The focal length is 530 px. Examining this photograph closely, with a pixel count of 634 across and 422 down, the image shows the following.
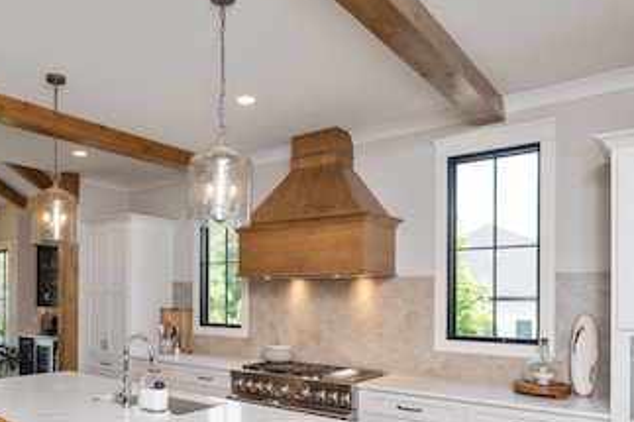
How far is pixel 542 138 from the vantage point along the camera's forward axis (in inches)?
154

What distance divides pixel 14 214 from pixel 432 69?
290 inches

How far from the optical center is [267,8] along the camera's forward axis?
2.68 metres

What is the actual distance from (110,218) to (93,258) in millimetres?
572

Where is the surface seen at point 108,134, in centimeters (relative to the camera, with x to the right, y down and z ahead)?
(-175, -63, 431)

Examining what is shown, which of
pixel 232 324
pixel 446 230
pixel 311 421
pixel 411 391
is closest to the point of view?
pixel 311 421

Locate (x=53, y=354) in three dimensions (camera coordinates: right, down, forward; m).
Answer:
(-3.63, 1.96, 6.56)

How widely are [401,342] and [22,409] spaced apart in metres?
2.79

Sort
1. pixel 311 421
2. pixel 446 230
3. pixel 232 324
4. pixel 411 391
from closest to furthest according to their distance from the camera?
pixel 311 421, pixel 411 391, pixel 446 230, pixel 232 324

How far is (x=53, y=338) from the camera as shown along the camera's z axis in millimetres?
6764

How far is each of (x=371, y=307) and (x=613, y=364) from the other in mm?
1737

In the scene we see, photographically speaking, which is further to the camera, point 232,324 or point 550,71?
point 232,324

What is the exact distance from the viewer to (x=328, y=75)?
349 centimetres

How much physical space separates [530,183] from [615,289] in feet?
3.55

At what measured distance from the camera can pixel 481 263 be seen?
407 cm

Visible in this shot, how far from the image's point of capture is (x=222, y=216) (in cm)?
240

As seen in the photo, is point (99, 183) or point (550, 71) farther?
point (99, 183)

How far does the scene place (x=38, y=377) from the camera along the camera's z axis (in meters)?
3.27

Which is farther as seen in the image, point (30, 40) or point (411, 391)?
point (411, 391)

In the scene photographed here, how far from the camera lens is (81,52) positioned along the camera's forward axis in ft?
9.84

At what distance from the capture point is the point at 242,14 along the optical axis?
2.72 metres

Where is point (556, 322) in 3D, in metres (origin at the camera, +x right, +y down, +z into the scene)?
(1.50, 0.76, 3.66)

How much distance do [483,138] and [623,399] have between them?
1923 millimetres
